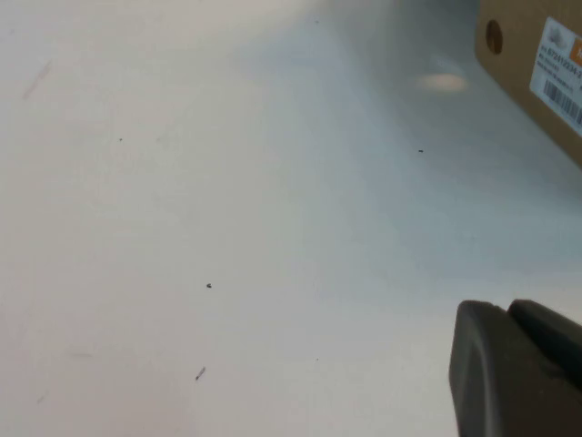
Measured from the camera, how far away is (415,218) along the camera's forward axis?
32.1 centimetres

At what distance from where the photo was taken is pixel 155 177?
0.358m

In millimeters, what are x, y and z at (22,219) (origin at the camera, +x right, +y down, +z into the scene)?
(-159, -7, 333)

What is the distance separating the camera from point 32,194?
0.350m

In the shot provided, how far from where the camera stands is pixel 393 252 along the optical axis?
11.87 inches

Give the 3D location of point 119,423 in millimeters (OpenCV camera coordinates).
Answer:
(-71, 81, 234)

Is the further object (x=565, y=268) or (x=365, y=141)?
(x=365, y=141)

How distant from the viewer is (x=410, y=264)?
294 mm

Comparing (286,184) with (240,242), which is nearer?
(240,242)

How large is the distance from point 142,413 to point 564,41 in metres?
0.318

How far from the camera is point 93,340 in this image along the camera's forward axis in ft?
0.875

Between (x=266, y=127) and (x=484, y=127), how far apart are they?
0.498 ft

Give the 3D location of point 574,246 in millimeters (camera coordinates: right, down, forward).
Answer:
(154, 8, 300)

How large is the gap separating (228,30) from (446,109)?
231 millimetres

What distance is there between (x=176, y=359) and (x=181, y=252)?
0.231 ft

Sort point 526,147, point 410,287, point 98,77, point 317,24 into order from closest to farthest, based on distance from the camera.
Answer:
point 410,287 → point 526,147 → point 98,77 → point 317,24

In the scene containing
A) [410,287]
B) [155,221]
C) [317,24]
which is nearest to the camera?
[410,287]

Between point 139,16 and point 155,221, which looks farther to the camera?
point 139,16

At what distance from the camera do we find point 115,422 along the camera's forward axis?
0.770 ft

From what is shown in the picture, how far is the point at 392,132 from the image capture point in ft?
1.266

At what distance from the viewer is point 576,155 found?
0.349m

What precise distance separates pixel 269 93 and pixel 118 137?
0.120 metres

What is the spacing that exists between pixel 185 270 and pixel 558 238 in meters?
0.205
